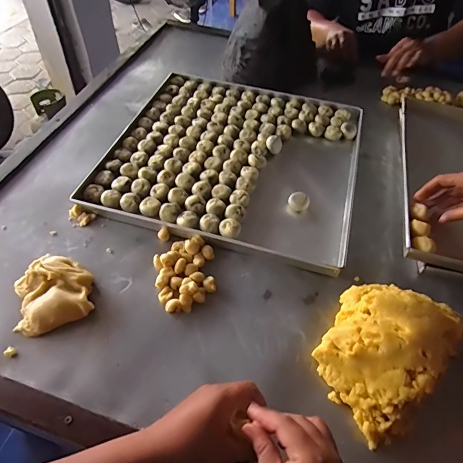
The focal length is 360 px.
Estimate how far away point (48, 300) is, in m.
0.552
